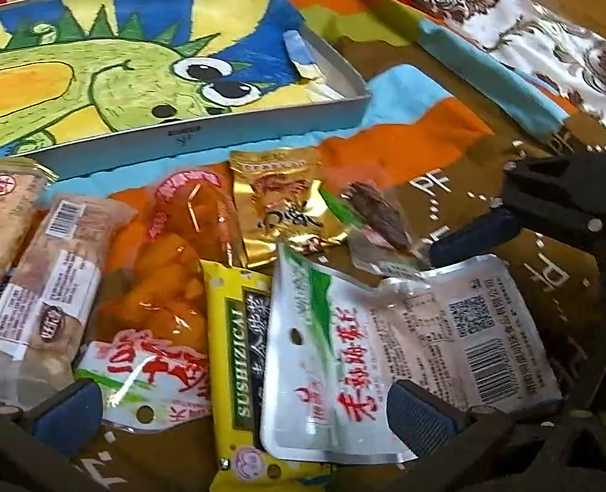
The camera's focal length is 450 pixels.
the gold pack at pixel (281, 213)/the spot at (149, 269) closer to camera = spot at (149, 269)
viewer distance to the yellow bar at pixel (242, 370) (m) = 0.16
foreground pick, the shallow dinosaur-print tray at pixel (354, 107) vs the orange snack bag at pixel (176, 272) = orange snack bag
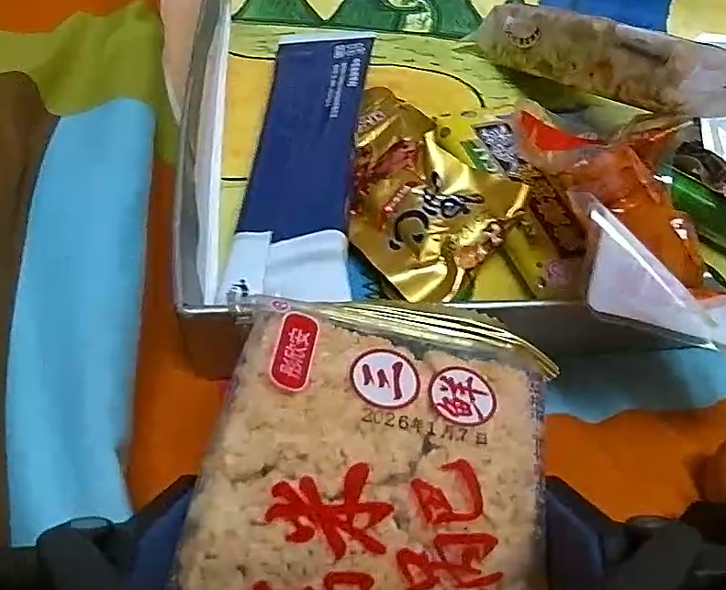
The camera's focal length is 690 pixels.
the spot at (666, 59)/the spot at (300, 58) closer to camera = spot at (666, 59)
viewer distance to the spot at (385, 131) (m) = 0.25
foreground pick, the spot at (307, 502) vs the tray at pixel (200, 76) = spot at (307, 502)
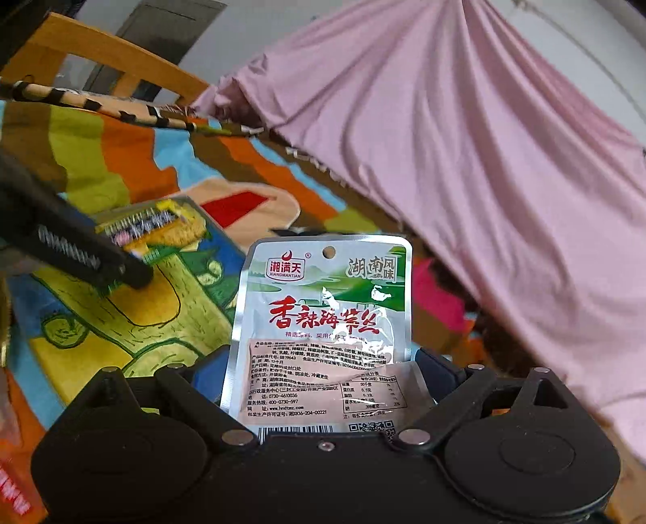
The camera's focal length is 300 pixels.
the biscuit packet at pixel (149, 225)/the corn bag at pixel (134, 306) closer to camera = biscuit packet
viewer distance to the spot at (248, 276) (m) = 0.15
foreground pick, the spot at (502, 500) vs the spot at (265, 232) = spot at (502, 500)
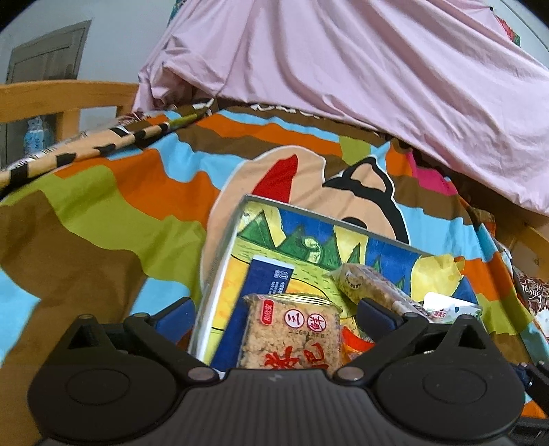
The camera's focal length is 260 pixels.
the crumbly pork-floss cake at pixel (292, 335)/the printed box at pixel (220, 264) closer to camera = crumbly pork-floss cake
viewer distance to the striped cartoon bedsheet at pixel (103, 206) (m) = 0.20
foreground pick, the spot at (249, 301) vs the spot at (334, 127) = spot at (249, 301)
